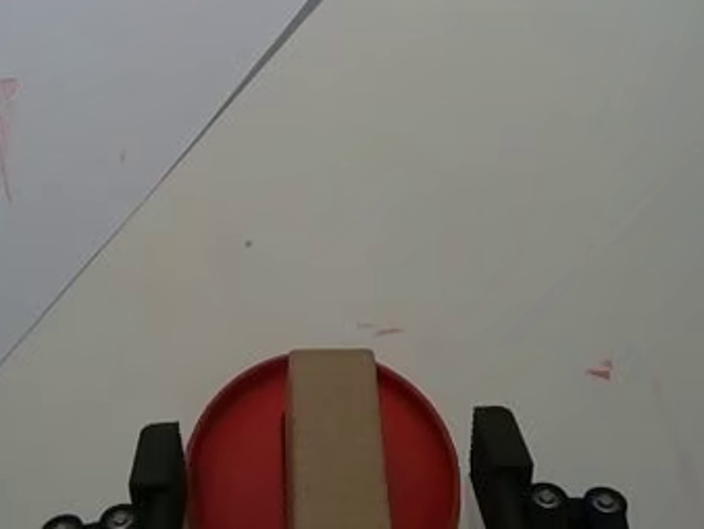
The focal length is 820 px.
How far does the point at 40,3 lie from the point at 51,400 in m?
0.167

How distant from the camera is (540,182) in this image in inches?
10.64

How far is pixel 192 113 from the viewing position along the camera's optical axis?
276 millimetres

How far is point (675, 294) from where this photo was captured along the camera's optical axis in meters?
0.248

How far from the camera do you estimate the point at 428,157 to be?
273 mm

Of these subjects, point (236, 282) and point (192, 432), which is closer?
point (192, 432)

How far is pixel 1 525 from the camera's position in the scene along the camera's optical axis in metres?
0.194

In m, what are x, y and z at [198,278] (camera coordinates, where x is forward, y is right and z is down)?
(0.239, -0.045, 0.004)

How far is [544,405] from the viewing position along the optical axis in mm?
224

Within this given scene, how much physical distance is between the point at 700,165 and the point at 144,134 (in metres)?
0.186

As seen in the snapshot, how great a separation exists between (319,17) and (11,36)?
11.4 cm

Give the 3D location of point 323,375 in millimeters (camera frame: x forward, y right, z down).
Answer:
(171, -6, 23)

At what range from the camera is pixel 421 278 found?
246 millimetres

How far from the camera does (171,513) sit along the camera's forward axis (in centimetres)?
15.8

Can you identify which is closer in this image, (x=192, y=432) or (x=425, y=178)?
(x=192, y=432)

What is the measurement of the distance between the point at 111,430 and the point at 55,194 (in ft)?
0.273

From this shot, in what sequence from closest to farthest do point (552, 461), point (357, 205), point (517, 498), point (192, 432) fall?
point (517, 498) → point (192, 432) → point (552, 461) → point (357, 205)

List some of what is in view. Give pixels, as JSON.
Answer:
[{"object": "stamp", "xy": [340, 482]}]
